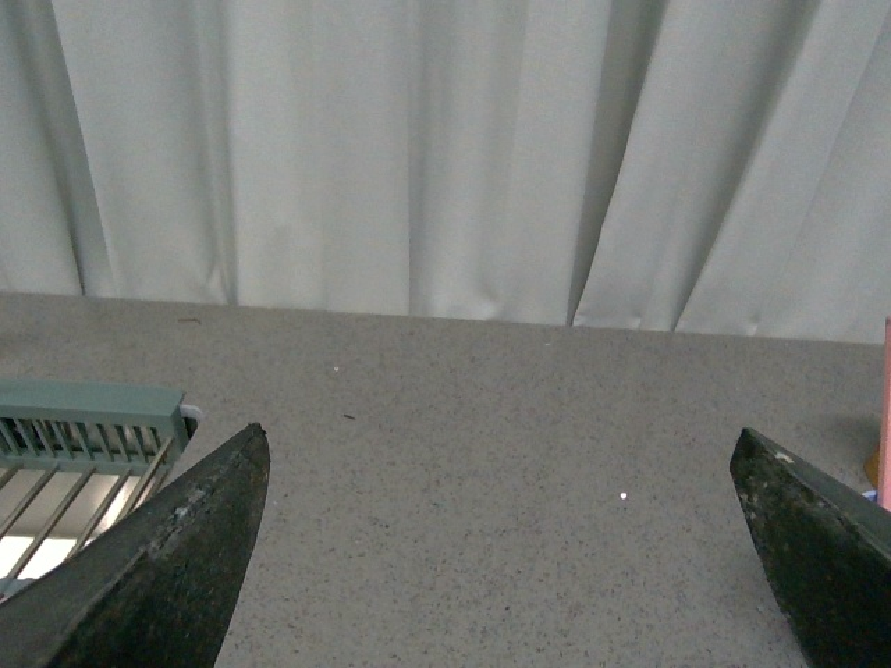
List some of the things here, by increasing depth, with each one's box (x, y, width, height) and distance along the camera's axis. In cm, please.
gray dish rack: [0, 379, 200, 222]; 50.3 cm
white curtain: [0, 0, 891, 341]; 56.6 cm

